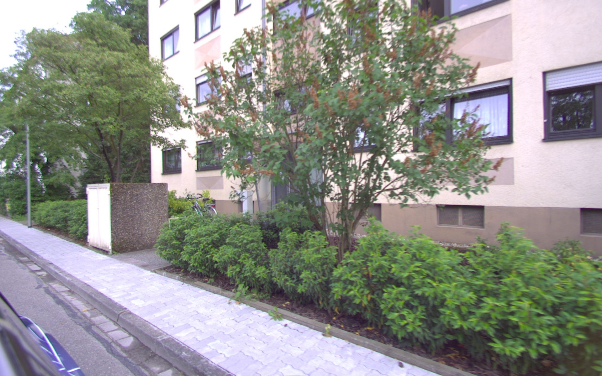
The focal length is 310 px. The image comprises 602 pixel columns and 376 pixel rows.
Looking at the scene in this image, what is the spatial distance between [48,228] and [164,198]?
7.44 m

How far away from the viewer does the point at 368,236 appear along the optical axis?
26.2 feet

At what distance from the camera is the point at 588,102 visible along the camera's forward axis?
27.2 ft

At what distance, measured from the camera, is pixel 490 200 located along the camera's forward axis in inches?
246

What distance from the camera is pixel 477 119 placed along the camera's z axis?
3.25 meters

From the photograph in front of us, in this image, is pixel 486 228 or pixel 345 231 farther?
pixel 345 231

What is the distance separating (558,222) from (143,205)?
27.6 ft

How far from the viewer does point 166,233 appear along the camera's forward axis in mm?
7727

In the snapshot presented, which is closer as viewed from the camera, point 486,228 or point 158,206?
point 486,228

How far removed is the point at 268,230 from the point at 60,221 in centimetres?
715

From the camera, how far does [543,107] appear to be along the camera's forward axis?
570 cm

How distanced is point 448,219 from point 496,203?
976 millimetres

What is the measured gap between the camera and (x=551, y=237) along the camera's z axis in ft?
18.5

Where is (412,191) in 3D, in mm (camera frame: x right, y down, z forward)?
(1188, 45, 3188)

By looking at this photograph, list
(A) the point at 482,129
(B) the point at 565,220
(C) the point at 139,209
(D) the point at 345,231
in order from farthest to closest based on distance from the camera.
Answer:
(D) the point at 345,231, (C) the point at 139,209, (B) the point at 565,220, (A) the point at 482,129

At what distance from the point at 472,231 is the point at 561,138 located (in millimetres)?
2219

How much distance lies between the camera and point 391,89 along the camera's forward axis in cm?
251

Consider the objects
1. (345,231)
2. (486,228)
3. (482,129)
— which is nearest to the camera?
(482,129)

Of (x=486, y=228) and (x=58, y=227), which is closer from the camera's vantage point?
(x=486, y=228)

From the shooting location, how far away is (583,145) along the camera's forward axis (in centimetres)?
539

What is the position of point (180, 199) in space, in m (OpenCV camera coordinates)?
(-4.08, 0.44, 11.01)

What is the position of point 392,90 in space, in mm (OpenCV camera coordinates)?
(770, -752, 2516)

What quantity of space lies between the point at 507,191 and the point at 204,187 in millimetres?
10630
